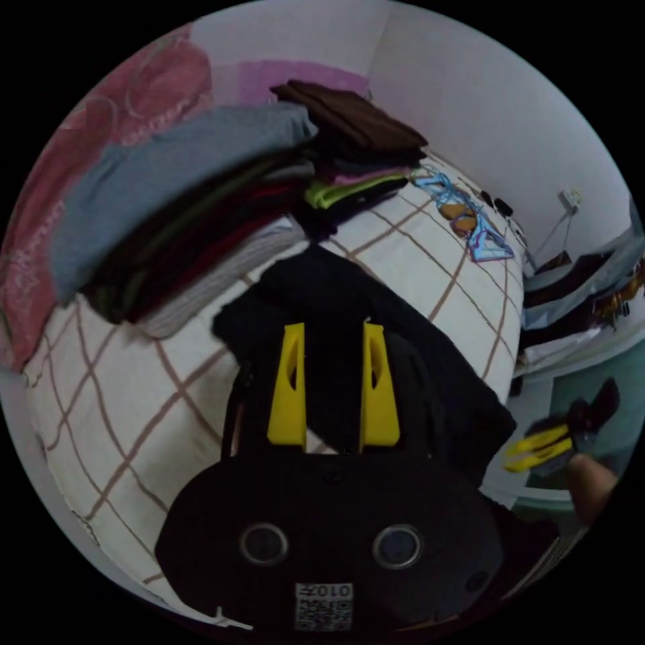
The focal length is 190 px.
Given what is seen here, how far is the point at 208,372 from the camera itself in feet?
0.93

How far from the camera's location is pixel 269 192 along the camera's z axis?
0.24 metres

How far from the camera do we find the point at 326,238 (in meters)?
0.41

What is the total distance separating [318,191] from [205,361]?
14.94 inches

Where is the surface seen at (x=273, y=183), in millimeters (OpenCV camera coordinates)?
(-76, -217, 225)

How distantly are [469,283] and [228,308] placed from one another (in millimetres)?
633

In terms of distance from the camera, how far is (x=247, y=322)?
308mm

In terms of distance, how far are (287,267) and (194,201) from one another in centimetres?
19.5

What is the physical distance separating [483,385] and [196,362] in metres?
0.58

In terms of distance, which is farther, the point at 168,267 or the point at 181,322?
the point at 181,322

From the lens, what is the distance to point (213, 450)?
0.24 m

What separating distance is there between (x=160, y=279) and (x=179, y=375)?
0.17 meters

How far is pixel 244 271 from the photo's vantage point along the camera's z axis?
33.8 cm

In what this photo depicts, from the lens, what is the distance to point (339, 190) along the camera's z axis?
33.2 cm

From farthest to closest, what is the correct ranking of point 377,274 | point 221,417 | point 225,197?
point 377,274 > point 221,417 > point 225,197

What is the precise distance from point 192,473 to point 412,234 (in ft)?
2.50

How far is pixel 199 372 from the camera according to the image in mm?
281

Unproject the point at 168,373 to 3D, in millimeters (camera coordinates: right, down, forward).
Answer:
(-283, 81, 269)

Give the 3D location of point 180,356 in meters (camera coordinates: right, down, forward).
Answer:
(-0.263, 0.050, 0.283)

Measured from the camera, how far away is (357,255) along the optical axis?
411 millimetres

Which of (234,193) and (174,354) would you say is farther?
(174,354)

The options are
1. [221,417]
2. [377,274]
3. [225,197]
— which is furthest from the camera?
[377,274]

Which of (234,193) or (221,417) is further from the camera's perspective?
(221,417)
